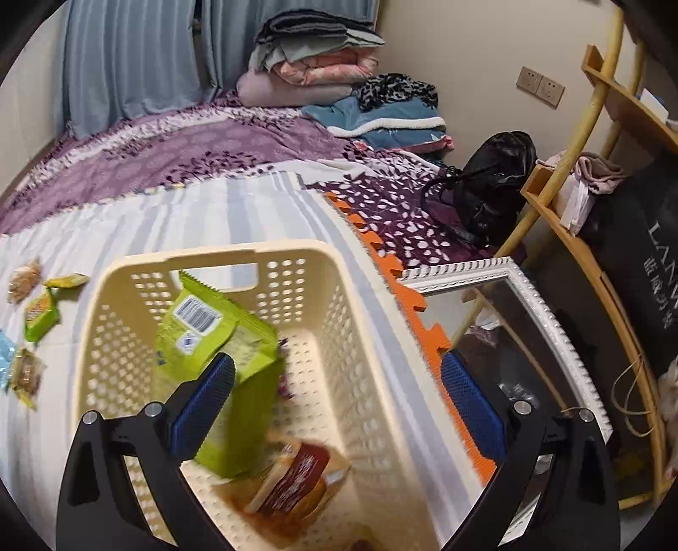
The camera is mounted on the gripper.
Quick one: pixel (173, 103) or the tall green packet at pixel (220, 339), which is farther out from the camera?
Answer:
My answer is pixel (173, 103).
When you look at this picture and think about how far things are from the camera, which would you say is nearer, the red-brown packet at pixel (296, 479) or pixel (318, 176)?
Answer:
The red-brown packet at pixel (296, 479) sits closer.
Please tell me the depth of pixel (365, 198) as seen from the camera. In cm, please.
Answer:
It's roughly 61.6 centimetres from the lens.
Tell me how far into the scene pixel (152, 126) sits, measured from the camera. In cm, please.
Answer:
Depth: 79.3 centimetres.
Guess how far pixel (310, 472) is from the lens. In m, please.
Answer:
Approximately 0.142 metres.
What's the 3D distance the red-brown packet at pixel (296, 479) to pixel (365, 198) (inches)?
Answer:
Looks like 23.3 inches.
